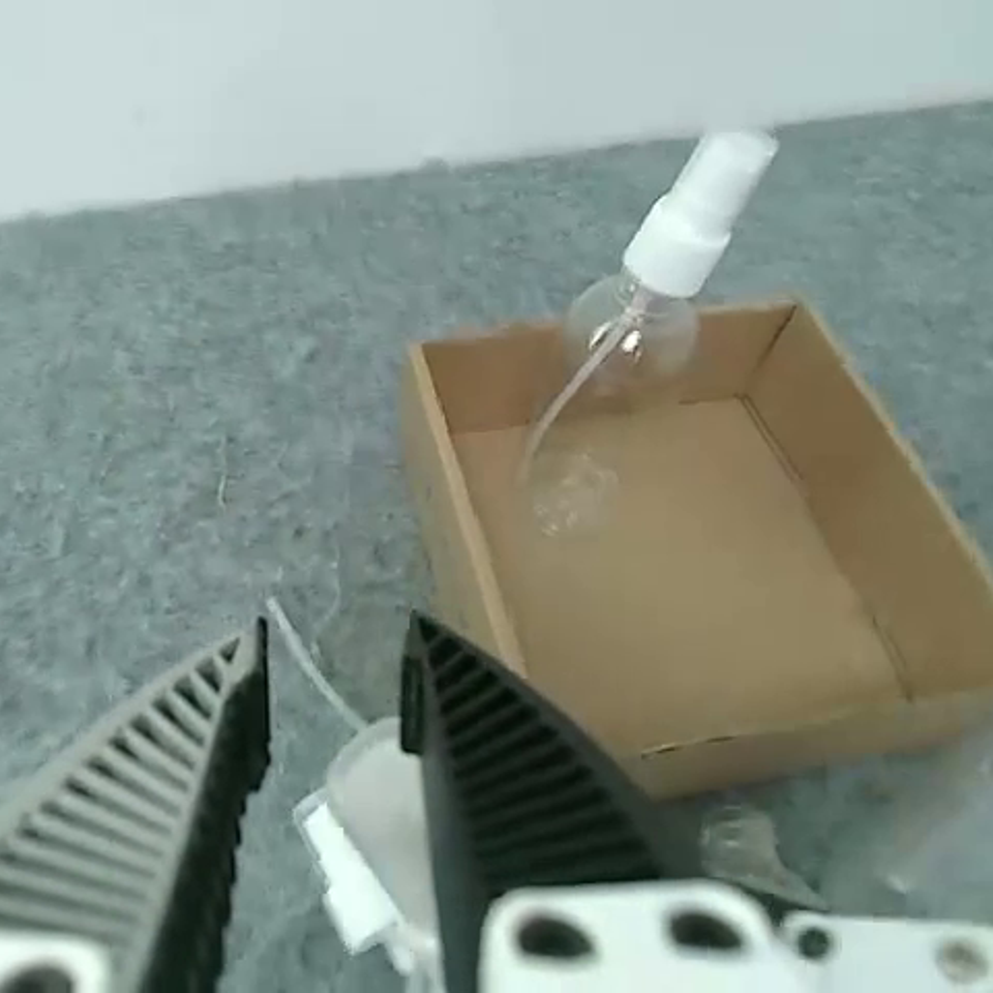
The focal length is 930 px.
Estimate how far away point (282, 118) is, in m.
0.443
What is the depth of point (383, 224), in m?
0.422
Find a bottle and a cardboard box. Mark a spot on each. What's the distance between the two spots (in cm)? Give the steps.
Bottle: at (572, 480), depth: about 33.9 cm
Cardboard box: at (783, 605), depth: about 31.7 cm
Offset across the image: about 7.9 cm
Depth offset = 33.9 - 31.7 = 2.2 cm
Total distance = sqrt(offset across the image^2 + depth offset^2) = sqrt(7.9^2 + 2.2^2) = 8.2 cm
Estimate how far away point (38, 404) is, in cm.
34.6
